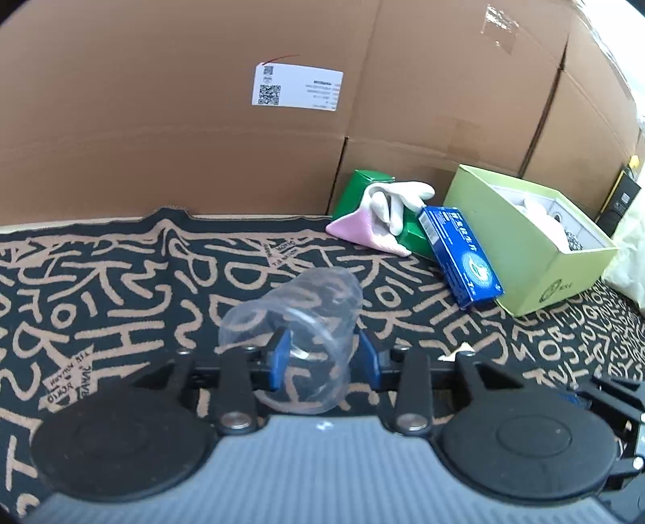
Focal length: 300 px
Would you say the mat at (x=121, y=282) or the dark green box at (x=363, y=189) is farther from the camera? The dark green box
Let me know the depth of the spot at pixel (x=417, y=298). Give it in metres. Approximately 0.246 m
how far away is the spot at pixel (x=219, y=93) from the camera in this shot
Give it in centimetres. Approximately 21.2 cm
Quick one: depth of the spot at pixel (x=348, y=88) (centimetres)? Approximately 24.6 cm
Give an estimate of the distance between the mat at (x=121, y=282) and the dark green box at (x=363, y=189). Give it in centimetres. Approximately 22.1 cm
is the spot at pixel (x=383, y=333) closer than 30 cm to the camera Yes
